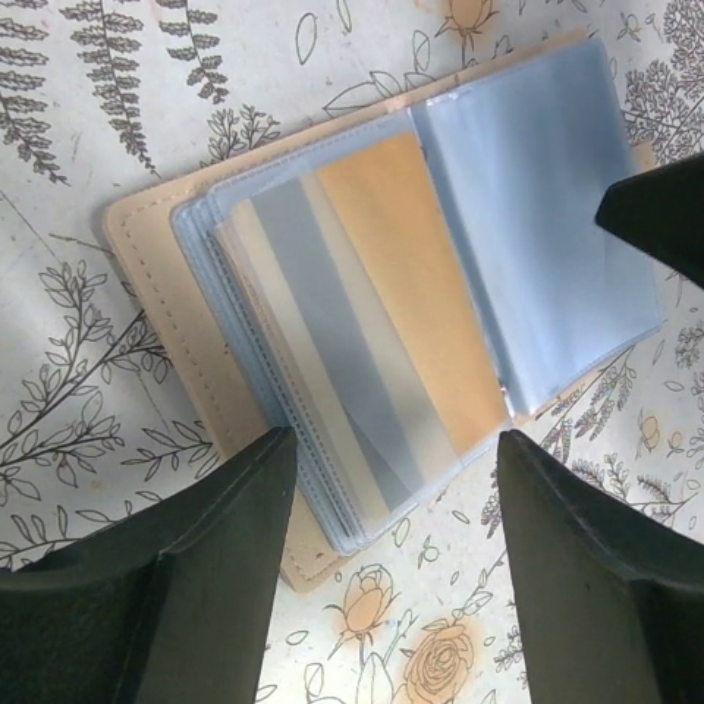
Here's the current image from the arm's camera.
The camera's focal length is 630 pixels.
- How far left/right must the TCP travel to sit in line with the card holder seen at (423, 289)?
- Something like 0.6 cm right.
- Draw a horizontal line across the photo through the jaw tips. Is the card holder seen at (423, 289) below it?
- No.
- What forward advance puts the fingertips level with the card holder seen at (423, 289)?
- I'd say 3.8 cm.
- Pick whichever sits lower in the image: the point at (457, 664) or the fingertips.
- In the image, the point at (457, 664) appears lower than the fingertips.
